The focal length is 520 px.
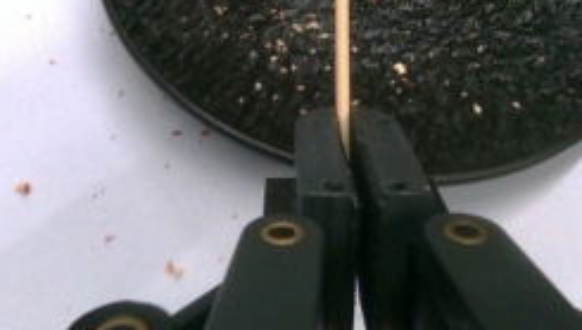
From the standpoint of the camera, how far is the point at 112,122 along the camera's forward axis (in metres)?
0.173

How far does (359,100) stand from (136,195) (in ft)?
0.256

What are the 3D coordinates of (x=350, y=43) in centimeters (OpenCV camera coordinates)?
(2.1, -4.4, 18.2)

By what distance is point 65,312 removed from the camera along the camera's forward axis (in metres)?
0.148

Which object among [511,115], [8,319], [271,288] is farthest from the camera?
[511,115]

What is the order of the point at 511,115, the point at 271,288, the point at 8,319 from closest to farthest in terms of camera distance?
1. the point at 271,288
2. the point at 8,319
3. the point at 511,115

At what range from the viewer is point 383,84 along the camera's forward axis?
175 mm

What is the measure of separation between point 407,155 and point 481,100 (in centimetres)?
9.7

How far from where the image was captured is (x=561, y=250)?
16.8 cm

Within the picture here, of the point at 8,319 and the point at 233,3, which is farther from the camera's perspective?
the point at 233,3

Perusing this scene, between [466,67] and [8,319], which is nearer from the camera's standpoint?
[8,319]

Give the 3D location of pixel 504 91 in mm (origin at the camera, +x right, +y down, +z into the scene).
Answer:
(72, -25, 173)

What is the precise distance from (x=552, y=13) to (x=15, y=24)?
7.93 inches

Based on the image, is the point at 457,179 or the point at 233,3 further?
the point at 233,3

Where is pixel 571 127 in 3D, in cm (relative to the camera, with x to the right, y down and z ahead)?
(8.8, -1.2, 16.2)

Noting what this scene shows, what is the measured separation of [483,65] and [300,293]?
146 mm

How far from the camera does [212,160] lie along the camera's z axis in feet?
0.560

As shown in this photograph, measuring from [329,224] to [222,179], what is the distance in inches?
3.69

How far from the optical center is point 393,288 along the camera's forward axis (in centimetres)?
8.0

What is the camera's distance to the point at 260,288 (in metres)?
0.063

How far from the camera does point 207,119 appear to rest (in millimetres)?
150

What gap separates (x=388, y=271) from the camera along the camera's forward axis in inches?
3.11
